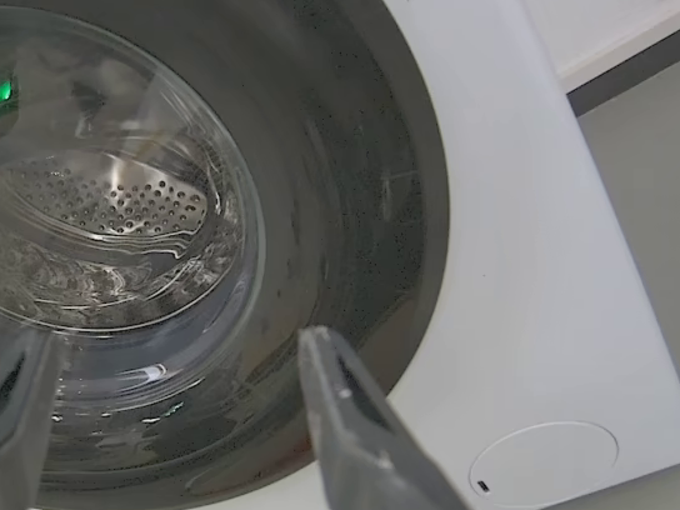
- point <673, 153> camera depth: 89 centimeters
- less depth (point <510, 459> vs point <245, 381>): point <245, 381>
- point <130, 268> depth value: 45 centimeters
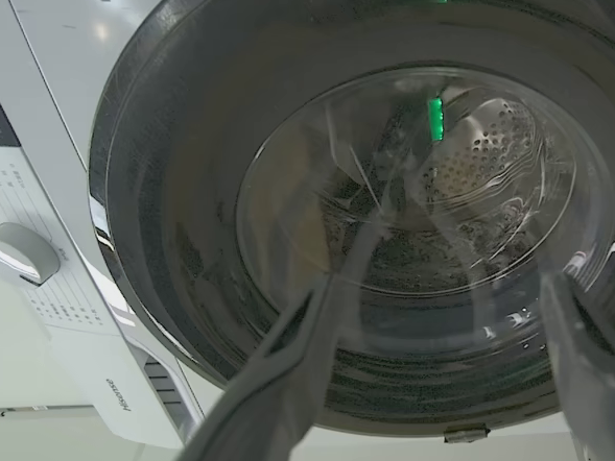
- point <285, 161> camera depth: 39 centimeters
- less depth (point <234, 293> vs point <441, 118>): point <441, 118>
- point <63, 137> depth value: 41 centimeters
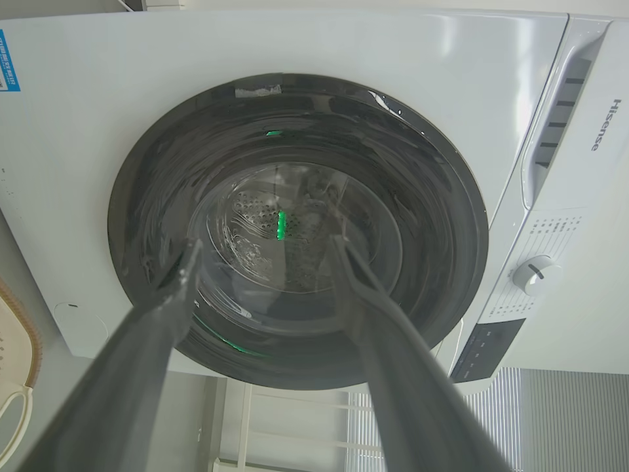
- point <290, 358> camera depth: 54 centimeters
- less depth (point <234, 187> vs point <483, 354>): point <234, 187>
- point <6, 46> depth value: 31 centimeters
